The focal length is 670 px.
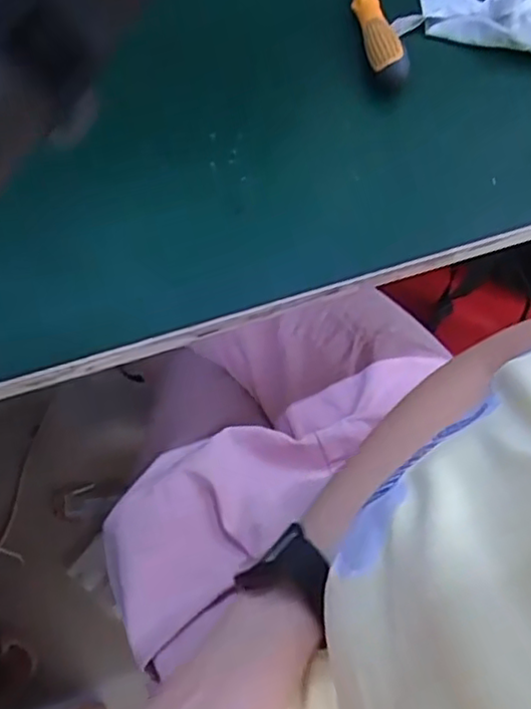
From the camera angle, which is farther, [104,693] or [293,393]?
[104,693]

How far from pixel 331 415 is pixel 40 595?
70.3 centimetres

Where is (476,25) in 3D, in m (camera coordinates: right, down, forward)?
(0.165, -0.257, 0.514)

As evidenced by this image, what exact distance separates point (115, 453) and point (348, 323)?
636mm

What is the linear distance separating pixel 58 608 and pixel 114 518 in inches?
24.57

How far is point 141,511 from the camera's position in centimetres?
48.9

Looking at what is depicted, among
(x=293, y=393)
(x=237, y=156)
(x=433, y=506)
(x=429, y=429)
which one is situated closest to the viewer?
(x=433, y=506)

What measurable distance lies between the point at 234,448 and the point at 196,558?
9.2cm

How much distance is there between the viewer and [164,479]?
0.502 meters

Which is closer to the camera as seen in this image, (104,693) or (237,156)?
(237,156)

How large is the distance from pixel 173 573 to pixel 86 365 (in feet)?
0.513

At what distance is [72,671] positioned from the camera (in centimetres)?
101.8

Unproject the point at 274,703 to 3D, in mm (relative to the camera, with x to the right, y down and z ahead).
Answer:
(5, 176, 347)

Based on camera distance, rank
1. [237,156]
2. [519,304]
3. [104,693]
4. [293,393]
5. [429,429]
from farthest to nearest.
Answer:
[104,693] → [519,304] → [293,393] → [237,156] → [429,429]

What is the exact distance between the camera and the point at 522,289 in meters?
0.707

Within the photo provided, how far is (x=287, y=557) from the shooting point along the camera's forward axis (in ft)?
1.168

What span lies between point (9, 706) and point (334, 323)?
77.0cm

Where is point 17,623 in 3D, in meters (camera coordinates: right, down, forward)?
(-0.361, 0.391, 1.005)

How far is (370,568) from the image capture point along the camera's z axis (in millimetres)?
235

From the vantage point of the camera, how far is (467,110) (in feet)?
1.654

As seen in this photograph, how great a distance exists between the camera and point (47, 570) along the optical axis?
1036 millimetres

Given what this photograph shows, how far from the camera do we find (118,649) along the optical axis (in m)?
1.051

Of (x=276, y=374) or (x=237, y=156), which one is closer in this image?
(x=237, y=156)
